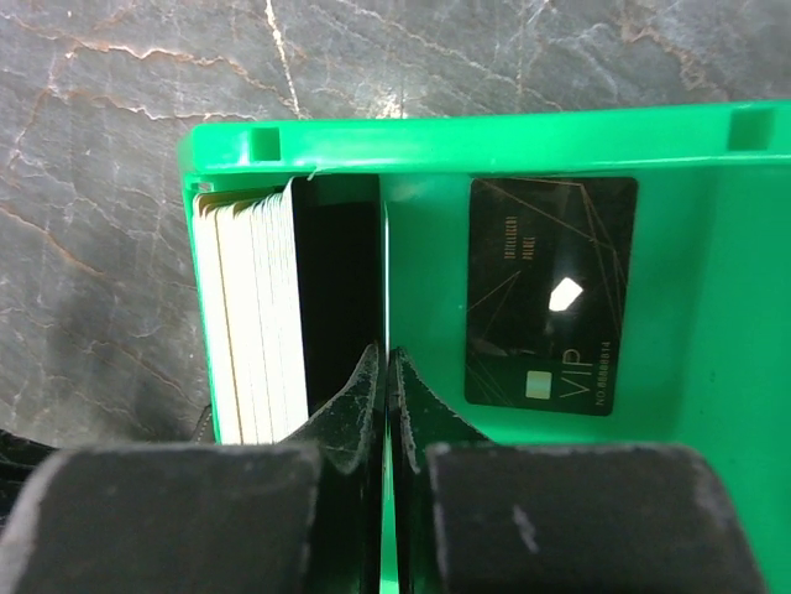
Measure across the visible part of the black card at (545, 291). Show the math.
Physical size ≈ 5.2 cm
Edge pixels: (469, 286), (624, 297)
Size in pixels = sqrt((624 - 469)^2 + (297 - 286)^2) = 155 px
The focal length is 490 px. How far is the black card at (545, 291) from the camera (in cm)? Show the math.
Distance = focal length * physical size / size in pixels = 490 * 5.2 / 155 = 16.4 cm
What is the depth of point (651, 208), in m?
0.153
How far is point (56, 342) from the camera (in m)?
0.233
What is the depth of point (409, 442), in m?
0.077
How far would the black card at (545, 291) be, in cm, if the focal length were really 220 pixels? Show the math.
Distance = focal length * physical size / size in pixels = 220 * 5.2 / 155 = 7.4 cm
